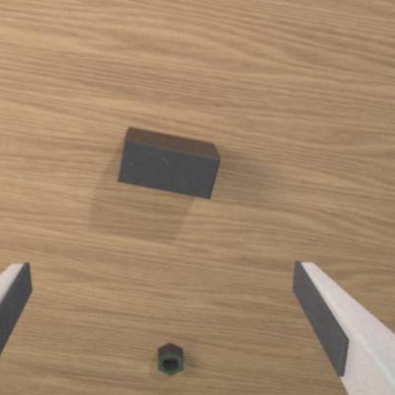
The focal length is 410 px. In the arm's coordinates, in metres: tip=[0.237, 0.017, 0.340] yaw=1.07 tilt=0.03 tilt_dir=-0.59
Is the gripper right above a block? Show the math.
Block: pixel (168, 162)
Spot straight below the gripper: (160, 97)
Gap right in the picture ≈ 0.007 m
Gap up in the picture ≈ -0.052 m
Picture right, in the arm's axes = (cos(yaw), sin(yaw)) = (cos(1.07), sin(1.07)) = (0.480, 0.877)
Picture up, in the arm's axes = (-sin(yaw), cos(yaw)) = (-0.877, 0.480)
Move = gap right × picture right + gap up × picture up = 0.007 × (0.480, 0.877) + (-0.052) × (-0.877, 0.480) = (0.049, -0.019) m
Target = tip + move = (0.237, 0.017) + (0.049, -0.019) = (0.286, -0.002) m
Length of the move = √(0.049² + (-0.019)²) = 0.053 m
Lined up (within 0.02 m)? 0.053 ≥ 0.02, so no
